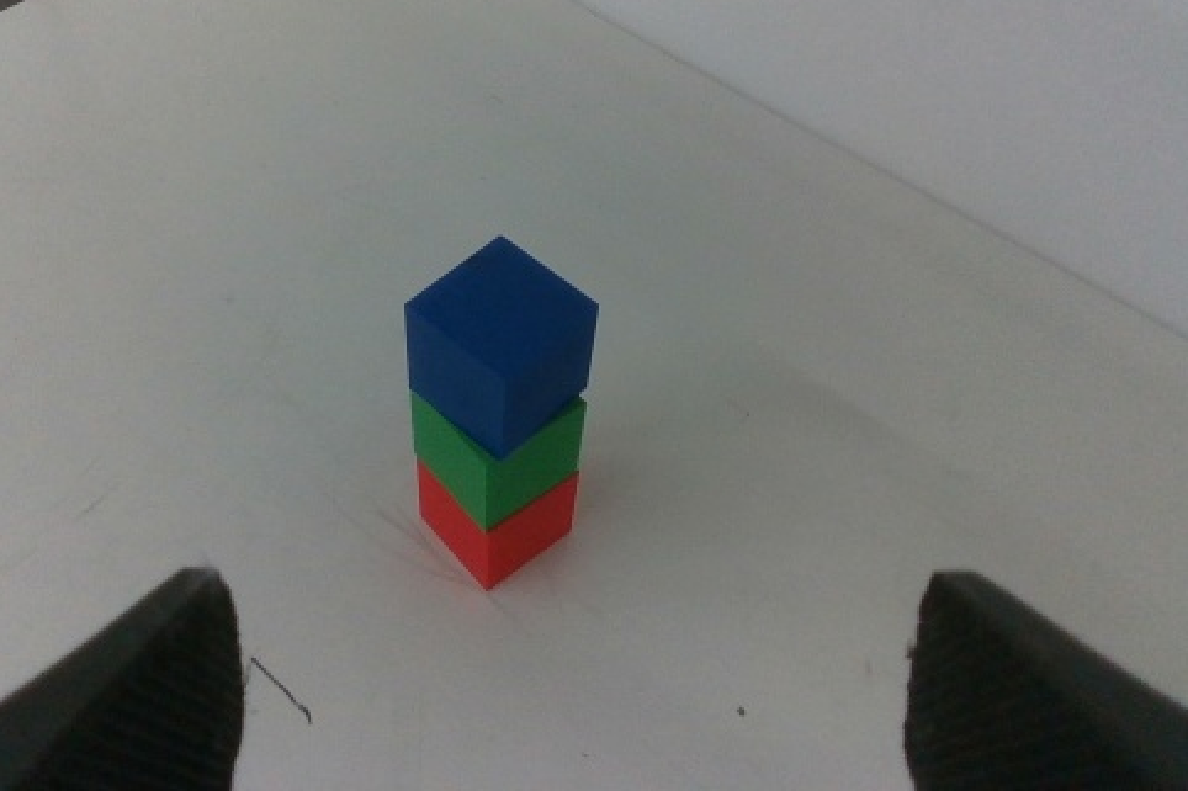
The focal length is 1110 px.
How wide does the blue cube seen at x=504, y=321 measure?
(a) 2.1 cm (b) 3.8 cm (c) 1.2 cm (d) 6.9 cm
d

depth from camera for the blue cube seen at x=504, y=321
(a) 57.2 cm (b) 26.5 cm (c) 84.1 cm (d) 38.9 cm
d

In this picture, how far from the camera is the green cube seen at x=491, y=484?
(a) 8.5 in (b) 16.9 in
b

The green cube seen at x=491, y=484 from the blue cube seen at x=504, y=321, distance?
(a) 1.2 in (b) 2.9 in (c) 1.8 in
b

